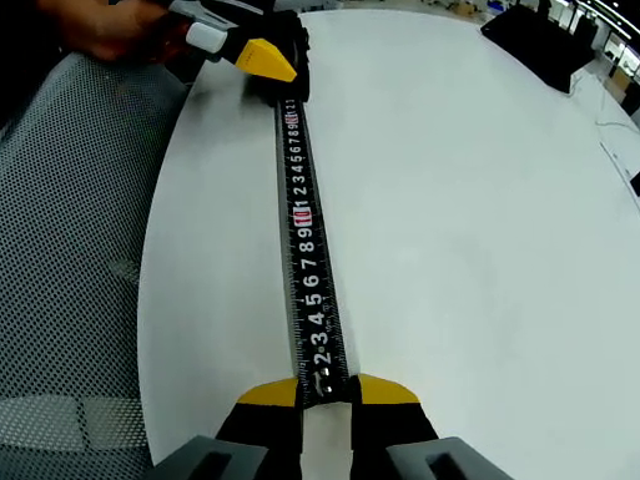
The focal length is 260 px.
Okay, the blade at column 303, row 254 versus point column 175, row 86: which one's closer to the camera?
The blade at column 303, row 254.
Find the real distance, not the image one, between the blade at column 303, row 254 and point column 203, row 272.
71 mm.
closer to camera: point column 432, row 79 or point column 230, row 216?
Point column 230, row 216.
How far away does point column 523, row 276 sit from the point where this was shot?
140 mm.
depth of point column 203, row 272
158 mm.
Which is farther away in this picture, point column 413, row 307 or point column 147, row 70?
Point column 147, row 70.
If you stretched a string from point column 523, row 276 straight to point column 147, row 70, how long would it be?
442 mm.
